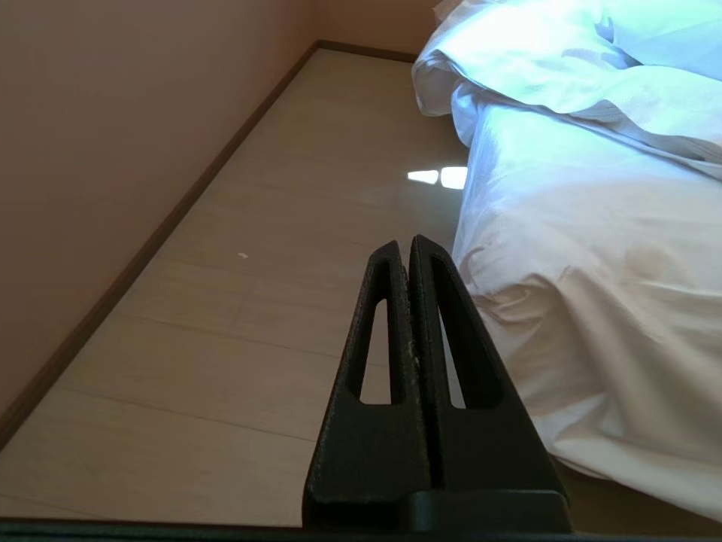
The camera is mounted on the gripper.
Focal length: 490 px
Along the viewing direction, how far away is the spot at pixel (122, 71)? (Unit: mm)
The distance between the lens and the spot at pixel (122, 71) is 990 mm.
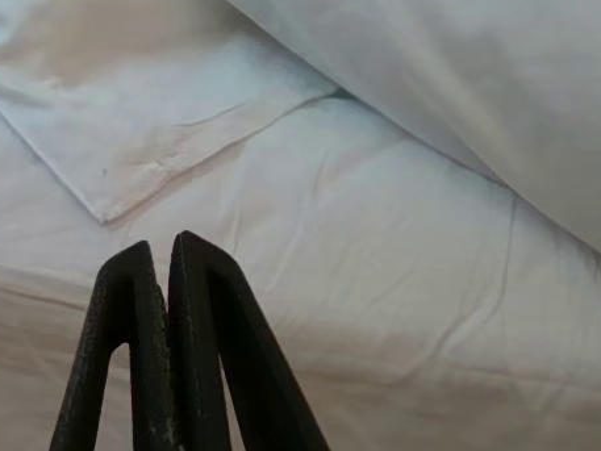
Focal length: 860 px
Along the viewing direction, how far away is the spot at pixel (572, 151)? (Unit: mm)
The distance between the lens and the spot at pixel (572, 151) is 442 mm.
